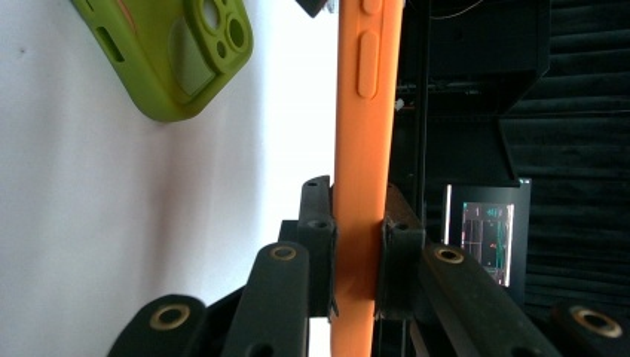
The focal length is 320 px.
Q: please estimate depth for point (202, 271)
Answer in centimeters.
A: 15.8 cm
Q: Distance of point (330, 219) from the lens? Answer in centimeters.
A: 7.9 cm
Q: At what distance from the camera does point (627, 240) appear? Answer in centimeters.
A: 261.0 cm
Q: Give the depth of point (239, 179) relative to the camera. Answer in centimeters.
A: 19.1 cm
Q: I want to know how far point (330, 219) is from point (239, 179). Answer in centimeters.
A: 12.2 cm
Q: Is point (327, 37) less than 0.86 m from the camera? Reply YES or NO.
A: YES
